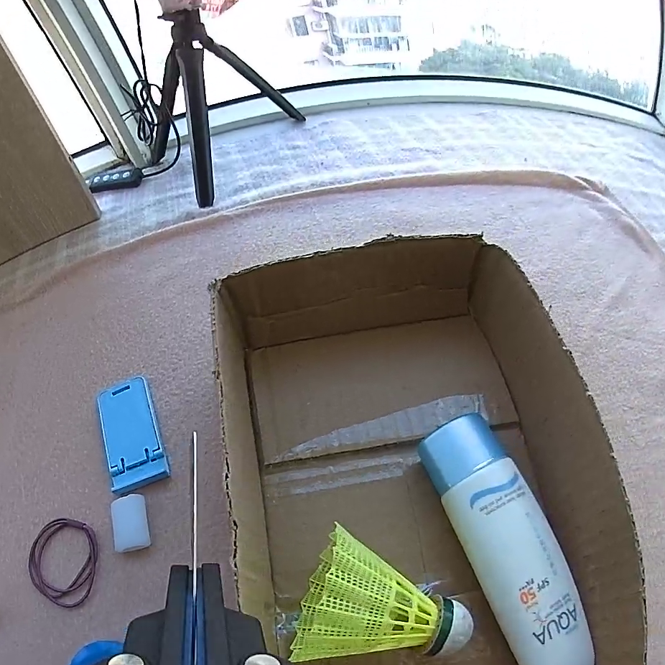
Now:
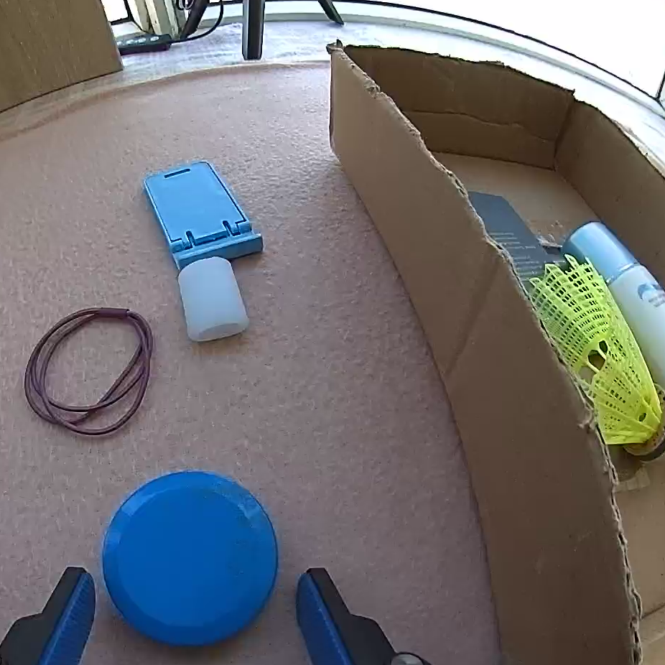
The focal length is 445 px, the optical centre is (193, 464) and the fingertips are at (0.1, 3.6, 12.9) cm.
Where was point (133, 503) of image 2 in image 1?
[80, 655]
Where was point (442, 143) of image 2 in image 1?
[337, 328]
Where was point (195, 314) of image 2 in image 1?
[118, 537]
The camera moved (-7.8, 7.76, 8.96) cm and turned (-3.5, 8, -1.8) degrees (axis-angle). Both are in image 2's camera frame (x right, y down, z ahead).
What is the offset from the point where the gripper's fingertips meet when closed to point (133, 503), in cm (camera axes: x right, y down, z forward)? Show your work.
Match in image 1: (80, 655)
Lens distortion: too large to triangulate
Depth by eye ≈ 12.6 cm
Right of the camera = (x − centre x) × depth / focal length = (133 − 193) × 12.6 / 445 = -1.7 cm
Down from the camera = (y − centre y) × depth / focal length = (503 − 464) × 12.6 / 445 = 1.1 cm
From the fingertips = (right, down, depth) − fingertips = (-1.7, 1.1, 12.6) − (0.1, 3.6, 12.9) = (-1.8, -2.5, -0.3) cm
Is that point where the fingertips would close? no
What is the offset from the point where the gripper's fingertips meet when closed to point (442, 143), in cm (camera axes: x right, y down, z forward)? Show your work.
Match in image 1: (337, 328)
Lens distortion: too large to triangulate
Depth by eye ≈ 16.5 cm
Right of the camera ≈ 13.5 cm
Down from the camera ≈ -17.4 cm
From the fingertips = (right, down, depth) − fingertips = (13.5, -17.4, 16.5) − (0.1, 3.6, 12.9) = (13.4, -21.0, 3.6) cm
Is that point where the fingertips would close? no
